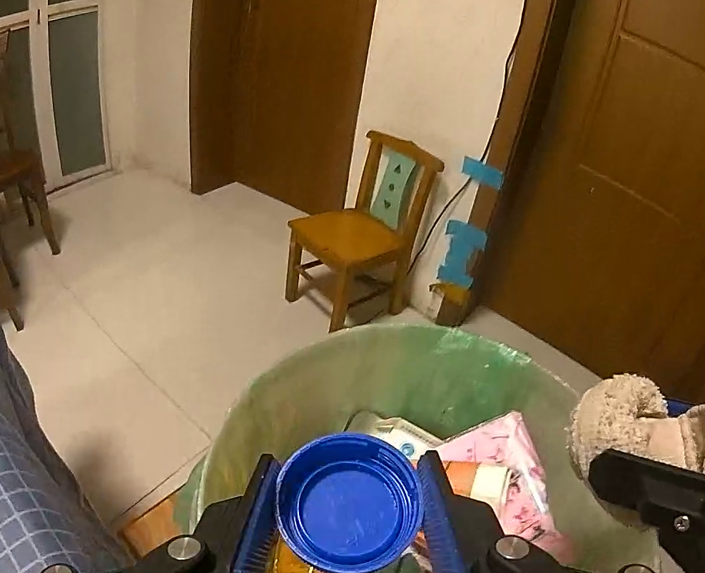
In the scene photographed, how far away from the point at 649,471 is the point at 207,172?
2.013 m

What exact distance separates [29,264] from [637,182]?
6.710 feet

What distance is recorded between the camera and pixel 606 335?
118.3 centimetres

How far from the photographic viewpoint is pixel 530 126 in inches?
38.90

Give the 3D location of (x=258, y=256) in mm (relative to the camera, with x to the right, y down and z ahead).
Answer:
(-331, -111, 1528)

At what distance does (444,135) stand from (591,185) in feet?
1.406

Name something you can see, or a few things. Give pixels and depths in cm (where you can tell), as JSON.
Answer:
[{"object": "blue plastic lid", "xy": [350, 502], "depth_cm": 11.1}, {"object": "trash bin", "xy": [421, 359]}, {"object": "small wooden chair", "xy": [357, 238], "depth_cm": 116.7}]

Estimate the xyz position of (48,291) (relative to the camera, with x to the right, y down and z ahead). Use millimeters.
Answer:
(-1055, -23, 1256)

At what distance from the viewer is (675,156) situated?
2.856ft

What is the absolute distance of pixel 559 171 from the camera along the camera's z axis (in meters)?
1.093

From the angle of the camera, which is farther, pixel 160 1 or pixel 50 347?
pixel 160 1

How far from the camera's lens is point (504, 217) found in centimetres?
116.9

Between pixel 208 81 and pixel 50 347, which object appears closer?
pixel 50 347

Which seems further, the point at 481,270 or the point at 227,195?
the point at 227,195

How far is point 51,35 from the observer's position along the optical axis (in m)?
1.417

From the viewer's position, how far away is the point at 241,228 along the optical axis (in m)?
1.675

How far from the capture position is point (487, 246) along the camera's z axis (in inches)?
44.37

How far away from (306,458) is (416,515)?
0.114ft
